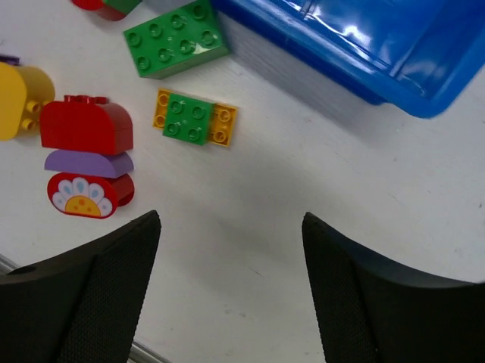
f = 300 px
How far is the green brick at x=180, y=39 beyond where the jaws currently end, along the gripper axis?
Options: 3.4 cm | 11.7 cm | 6.3 cm | 21.5 cm
Answer:
11.7 cm
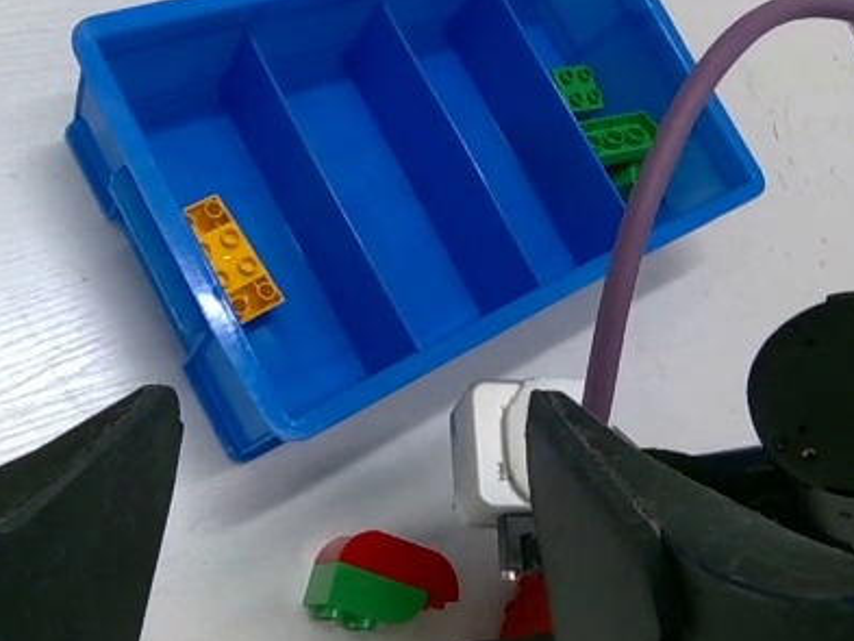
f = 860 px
How far is the green brick at x=348, y=596 beyond where the jaws currently end, along the gripper axis?
Options: 11.9 cm | 6.1 cm
Answer:
6.1 cm
